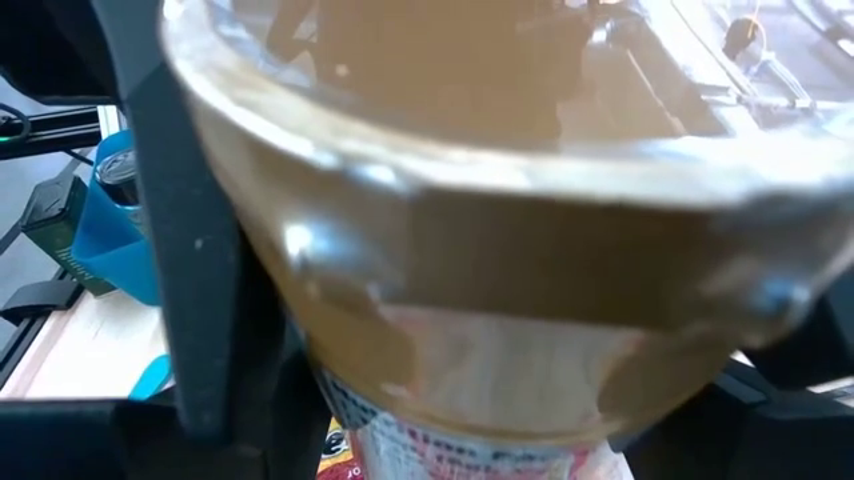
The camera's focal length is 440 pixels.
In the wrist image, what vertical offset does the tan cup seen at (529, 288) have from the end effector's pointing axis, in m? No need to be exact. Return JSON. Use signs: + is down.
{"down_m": -0.04}
